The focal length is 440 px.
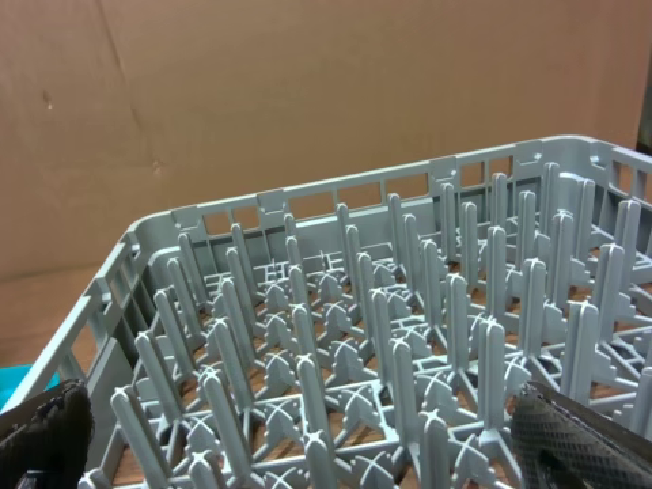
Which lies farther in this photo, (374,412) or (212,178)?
(212,178)

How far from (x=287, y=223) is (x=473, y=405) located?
0.256m

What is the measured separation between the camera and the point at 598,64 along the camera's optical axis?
568mm

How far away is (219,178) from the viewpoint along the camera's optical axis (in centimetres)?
58.6

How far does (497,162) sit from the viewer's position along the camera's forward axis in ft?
1.685

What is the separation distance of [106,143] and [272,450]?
447 millimetres

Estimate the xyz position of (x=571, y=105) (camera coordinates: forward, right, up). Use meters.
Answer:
(0.587, 0.318, 0.181)

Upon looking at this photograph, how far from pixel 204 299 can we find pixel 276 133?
23.5 cm

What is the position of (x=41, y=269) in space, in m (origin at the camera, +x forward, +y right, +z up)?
(0.623, -0.421, -0.037)

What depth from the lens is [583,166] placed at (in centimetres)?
47.4

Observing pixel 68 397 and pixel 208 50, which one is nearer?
pixel 68 397

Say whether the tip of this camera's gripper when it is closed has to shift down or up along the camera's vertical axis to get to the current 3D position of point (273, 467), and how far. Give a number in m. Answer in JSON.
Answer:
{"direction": "down", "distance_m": 0.097}

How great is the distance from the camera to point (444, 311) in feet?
1.237

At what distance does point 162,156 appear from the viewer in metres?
0.564

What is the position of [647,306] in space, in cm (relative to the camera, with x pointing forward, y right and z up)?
(36.3, 25.5, -4.9)

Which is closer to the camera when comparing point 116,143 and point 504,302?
point 504,302

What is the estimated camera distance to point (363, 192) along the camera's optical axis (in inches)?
20.10

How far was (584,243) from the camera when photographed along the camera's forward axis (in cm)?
44.5

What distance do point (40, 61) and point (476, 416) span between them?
0.583 metres

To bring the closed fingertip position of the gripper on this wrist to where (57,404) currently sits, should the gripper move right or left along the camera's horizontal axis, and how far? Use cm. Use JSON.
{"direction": "left", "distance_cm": 4.5}

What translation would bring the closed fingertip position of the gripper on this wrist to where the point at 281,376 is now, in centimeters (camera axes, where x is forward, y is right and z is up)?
(24.7, -2.9, -6.9)

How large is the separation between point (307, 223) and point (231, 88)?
0.658 feet

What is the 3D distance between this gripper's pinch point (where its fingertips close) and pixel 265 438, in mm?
215

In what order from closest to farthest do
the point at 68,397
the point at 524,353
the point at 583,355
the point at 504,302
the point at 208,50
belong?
the point at 68,397 → the point at 583,355 → the point at 524,353 → the point at 504,302 → the point at 208,50

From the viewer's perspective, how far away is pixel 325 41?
522 millimetres

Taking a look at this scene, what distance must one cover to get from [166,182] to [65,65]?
7.03 inches

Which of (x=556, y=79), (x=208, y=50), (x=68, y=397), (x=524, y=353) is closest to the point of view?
(x=68, y=397)
